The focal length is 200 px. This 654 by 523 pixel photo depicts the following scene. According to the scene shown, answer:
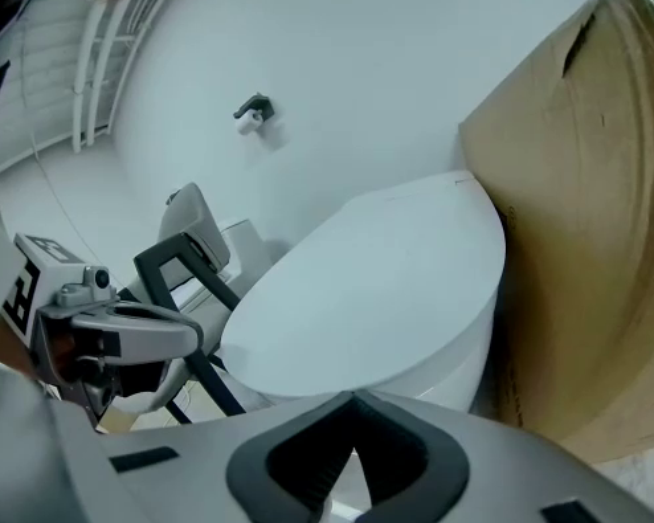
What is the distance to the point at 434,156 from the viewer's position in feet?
2.21

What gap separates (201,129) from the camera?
1.08 metres

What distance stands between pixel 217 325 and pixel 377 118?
0.87m

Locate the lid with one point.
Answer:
[377, 284]

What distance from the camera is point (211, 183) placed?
128.2 centimetres

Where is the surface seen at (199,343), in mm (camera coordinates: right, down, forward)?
(-107, 63, 144)

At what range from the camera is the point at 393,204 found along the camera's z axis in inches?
16.41

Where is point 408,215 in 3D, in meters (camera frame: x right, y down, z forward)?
(0.137, -0.082, 0.324)

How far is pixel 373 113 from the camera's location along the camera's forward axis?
69.6 centimetres

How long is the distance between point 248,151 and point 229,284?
713 millimetres

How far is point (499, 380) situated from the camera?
0.30m

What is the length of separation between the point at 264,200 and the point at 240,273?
1.471ft

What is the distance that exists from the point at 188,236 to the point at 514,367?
65.5 centimetres

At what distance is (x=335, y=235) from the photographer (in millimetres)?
400

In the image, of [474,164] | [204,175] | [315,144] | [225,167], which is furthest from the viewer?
[204,175]

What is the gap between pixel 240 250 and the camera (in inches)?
40.01

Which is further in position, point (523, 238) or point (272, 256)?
point (272, 256)

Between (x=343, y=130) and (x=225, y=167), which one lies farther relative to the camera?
(x=225, y=167)
